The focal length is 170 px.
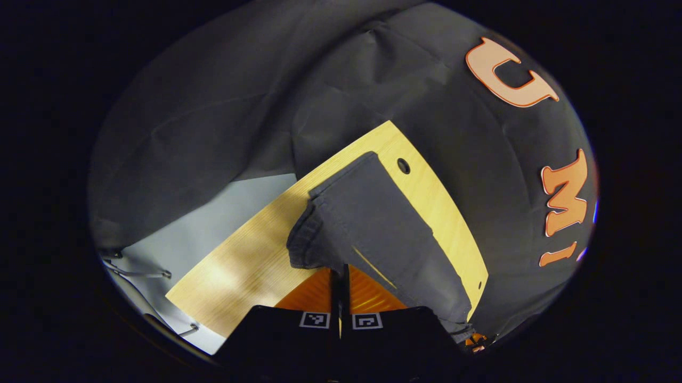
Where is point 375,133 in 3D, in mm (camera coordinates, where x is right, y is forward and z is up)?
(116, 508, 221)

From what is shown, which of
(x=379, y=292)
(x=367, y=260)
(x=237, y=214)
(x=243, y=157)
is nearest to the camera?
(x=379, y=292)

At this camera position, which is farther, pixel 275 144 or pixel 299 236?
pixel 275 144

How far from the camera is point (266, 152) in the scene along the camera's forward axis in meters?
0.814

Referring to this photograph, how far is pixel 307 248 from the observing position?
25.4 centimetres

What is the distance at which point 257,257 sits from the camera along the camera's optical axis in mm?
210

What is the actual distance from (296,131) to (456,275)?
3.226 feet

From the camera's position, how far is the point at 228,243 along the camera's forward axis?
7.65 inches

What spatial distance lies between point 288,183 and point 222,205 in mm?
455

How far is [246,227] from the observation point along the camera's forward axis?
217 millimetres

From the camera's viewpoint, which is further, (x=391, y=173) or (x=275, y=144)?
(x=275, y=144)

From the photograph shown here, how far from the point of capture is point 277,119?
647 mm

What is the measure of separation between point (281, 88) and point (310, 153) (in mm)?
465

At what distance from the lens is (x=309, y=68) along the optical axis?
0.427 meters

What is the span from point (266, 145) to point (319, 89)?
40.7 cm

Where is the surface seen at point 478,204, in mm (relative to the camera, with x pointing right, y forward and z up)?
(571, 534, -47)

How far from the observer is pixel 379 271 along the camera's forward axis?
0.309 metres

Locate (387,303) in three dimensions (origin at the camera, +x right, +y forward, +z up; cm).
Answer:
(2.8, 7.9, -7.4)

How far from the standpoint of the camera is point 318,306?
77 millimetres

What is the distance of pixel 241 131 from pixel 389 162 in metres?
0.541

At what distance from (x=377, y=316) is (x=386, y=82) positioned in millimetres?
732

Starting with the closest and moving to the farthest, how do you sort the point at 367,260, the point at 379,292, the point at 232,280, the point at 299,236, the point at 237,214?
1. the point at 379,292
2. the point at 232,280
3. the point at 299,236
4. the point at 367,260
5. the point at 237,214

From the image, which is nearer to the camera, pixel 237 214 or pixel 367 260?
pixel 367 260
